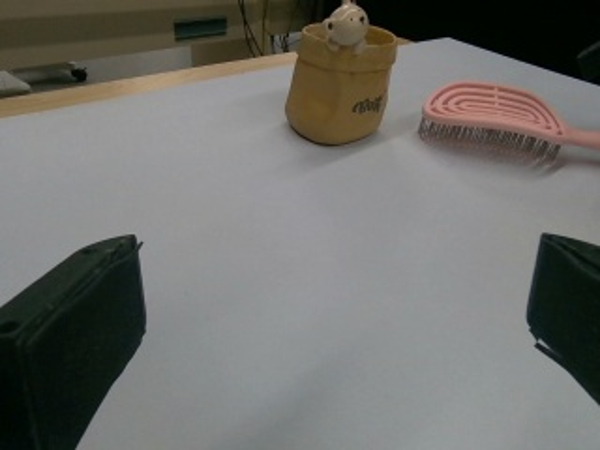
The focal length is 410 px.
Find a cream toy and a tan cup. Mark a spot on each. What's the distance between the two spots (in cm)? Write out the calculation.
Cream toy: at (345, 25), depth ≈ 26.8 cm
Tan cup: at (334, 107), depth ≈ 30.8 cm
Offset across the image ≈ 4.3 cm
Depth offset = 30.8 - 26.8 = 4.0 cm
Straight-line distance = sqrt(offset across the image^2 + depth offset^2) = sqrt(4.3^2 + 4.0^2) = 5.9 cm
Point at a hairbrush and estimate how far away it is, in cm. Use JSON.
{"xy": [490, 117], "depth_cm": 32.9}
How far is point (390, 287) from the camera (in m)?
0.214
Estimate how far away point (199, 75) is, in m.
0.472
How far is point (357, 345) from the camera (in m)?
0.184
